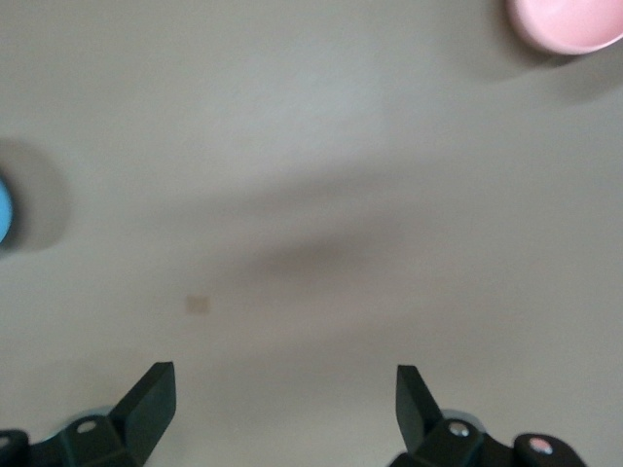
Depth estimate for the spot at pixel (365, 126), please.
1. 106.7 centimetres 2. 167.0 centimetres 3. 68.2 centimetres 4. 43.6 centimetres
4. 43.6 centimetres
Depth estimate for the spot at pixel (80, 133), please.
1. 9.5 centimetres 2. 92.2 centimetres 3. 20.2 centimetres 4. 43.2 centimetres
4. 43.2 centimetres
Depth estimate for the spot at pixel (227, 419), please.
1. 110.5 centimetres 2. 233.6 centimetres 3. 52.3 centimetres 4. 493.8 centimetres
3. 52.3 centimetres
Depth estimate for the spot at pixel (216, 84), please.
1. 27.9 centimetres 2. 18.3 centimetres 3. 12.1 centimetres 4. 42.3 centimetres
4. 42.3 centimetres
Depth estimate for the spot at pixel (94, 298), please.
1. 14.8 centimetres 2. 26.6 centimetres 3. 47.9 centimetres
3. 47.9 centimetres
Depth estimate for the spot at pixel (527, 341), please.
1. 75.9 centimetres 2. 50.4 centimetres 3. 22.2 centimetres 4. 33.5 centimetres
2. 50.4 centimetres
